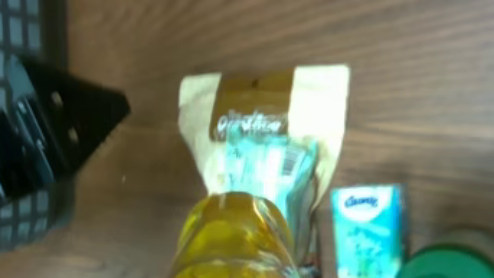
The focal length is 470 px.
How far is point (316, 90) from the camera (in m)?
0.38
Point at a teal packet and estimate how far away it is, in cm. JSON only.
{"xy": [366, 205], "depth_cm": 34.9}
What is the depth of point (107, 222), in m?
0.54
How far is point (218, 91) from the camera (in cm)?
40.8
